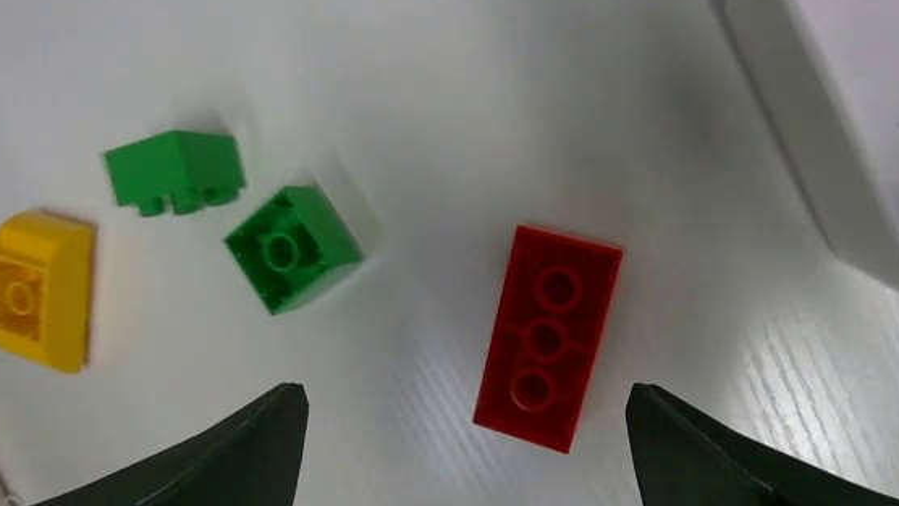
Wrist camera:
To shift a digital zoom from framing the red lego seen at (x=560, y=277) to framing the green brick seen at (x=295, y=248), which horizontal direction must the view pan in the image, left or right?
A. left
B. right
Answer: A.
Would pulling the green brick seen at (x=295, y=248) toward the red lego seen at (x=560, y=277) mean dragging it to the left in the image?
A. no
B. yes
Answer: A.
